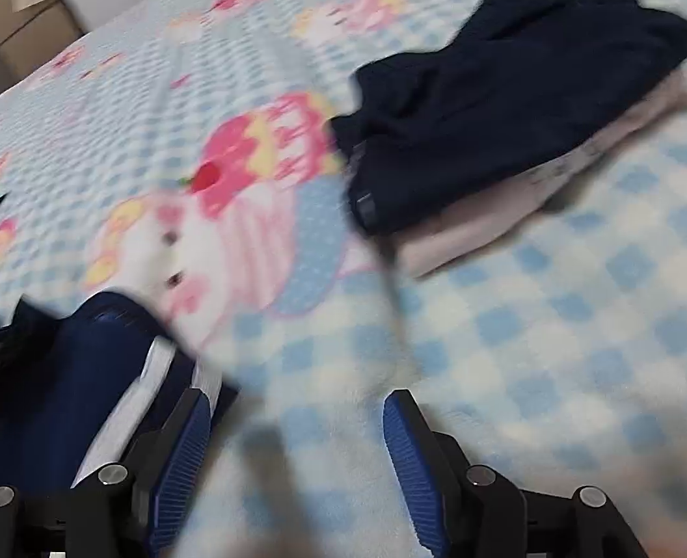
At what distance from the camera does pixel (382, 444) appear, in mm? Reply in plain English. Answer: Its depth is about 121 millimeters.
Compare the depth of pixel (566, 243) and pixel (341, 212). Which is farther? Reply in plain English. Answer: My answer is pixel (341, 212).
i need the depth for pixel (113, 166)
In mm, please. Reply in plain English. Answer: It's about 311 millimeters away.
Pixel (613, 180) is less than 100 millimeters from camera, true? Reply YES or NO. Answer: NO
What is the distance between the camera and pixel (496, 384), in mm? Reply in plain English. Answer: Estimated at 127 millimeters.
distance camera pixel (388, 425)
In mm, please. Reply in plain English. Answer: I'd estimate 108 millimeters.
